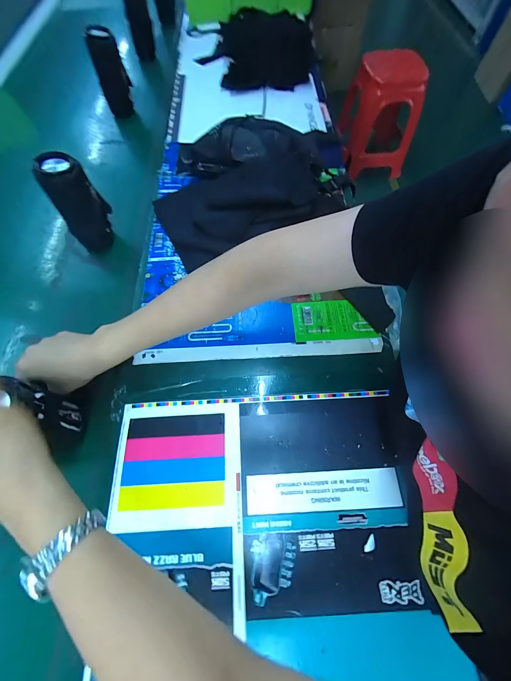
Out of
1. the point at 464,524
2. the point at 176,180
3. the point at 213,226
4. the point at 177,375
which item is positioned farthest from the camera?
the point at 176,180

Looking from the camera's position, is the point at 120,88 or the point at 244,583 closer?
the point at 244,583

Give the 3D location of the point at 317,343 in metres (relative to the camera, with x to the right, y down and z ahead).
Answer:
(0.093, 0.004, 0.410)

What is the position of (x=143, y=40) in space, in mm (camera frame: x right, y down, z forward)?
(-324, -868, 795)

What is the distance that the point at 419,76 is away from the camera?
1.139 meters

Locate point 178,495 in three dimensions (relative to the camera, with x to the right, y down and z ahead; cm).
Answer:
(-9.2, 18.5, 32.9)

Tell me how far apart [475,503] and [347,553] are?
17.3 cm

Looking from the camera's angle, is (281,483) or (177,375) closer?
(281,483)

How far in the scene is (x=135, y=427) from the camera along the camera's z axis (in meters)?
0.364

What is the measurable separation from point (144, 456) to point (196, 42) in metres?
1.090

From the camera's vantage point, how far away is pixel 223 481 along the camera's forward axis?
334 mm

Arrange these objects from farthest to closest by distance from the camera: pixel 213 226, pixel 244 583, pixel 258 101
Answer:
1. pixel 258 101
2. pixel 213 226
3. pixel 244 583

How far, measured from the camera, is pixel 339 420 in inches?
14.22

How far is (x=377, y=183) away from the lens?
1.527 m

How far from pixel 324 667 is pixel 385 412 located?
0.856 ft

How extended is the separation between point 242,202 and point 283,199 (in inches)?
2.67

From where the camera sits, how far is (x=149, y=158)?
2.411ft

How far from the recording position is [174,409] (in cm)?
37.1

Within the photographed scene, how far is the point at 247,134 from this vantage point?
1.767 feet

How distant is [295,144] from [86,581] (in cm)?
66.1

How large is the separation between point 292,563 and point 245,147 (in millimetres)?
673

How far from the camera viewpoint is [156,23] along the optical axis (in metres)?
0.770

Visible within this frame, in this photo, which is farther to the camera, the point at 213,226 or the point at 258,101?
the point at 258,101
